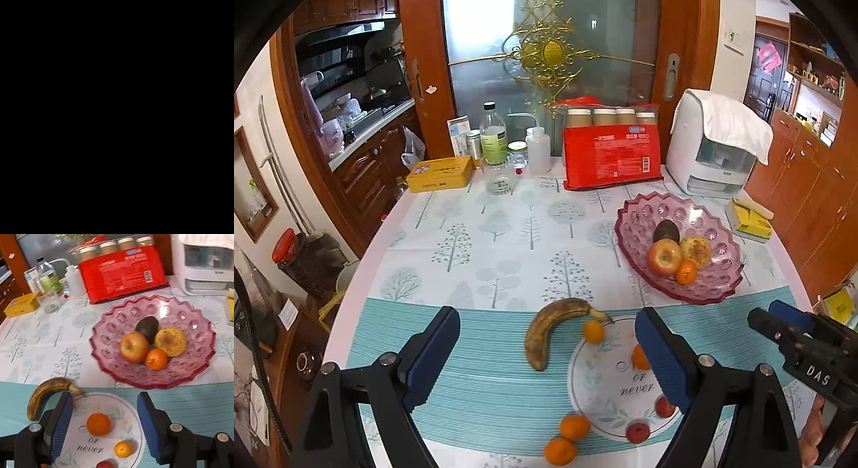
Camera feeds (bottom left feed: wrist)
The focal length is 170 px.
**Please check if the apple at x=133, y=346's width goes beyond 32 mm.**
yes

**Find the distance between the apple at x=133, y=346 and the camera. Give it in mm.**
327 mm

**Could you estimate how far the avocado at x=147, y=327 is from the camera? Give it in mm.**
371 mm

